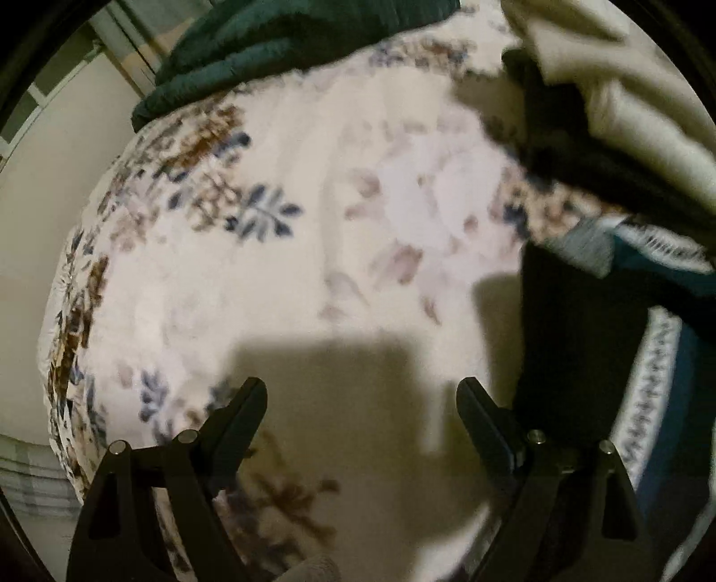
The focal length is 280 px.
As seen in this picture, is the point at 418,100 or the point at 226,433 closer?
the point at 226,433

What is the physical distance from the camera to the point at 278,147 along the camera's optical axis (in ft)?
0.700

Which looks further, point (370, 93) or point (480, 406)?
point (370, 93)

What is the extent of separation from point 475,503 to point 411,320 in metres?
0.094

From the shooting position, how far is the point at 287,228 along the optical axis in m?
0.171

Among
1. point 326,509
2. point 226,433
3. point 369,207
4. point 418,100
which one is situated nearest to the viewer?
point 226,433

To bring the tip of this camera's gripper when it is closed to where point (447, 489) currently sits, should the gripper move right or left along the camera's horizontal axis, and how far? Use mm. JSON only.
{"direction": "right", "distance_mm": 39}

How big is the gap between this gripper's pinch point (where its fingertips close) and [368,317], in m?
0.029

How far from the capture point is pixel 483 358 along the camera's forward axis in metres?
0.113

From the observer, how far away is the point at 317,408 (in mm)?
125

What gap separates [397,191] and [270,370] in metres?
0.127

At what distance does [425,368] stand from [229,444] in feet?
0.284

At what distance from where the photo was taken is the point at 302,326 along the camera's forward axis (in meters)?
0.143

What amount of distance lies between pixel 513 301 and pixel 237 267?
0.168 meters

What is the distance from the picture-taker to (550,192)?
0.431 ft

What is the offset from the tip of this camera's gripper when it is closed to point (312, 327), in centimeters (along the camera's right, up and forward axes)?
(-2.4, 2.3, 1.1)

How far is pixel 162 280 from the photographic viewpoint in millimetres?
193

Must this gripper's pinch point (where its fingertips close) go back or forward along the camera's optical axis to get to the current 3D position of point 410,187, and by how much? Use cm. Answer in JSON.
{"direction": "forward", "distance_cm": 2.6}

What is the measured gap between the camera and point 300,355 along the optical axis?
0.137 metres

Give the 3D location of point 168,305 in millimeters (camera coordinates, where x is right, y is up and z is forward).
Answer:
(-151, -1, 180)

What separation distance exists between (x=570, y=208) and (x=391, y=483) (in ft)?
0.591

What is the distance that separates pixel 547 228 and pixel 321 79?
0.316 m

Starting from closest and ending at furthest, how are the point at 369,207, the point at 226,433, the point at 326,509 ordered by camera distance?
the point at 226,433 < the point at 326,509 < the point at 369,207

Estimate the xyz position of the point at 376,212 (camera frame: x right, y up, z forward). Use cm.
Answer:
(1.0, 5.4, 15.7)

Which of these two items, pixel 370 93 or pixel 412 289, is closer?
pixel 412 289

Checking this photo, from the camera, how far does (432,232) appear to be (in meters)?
0.142

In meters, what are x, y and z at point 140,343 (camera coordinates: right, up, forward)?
(-0.185, -0.034, 0.176)
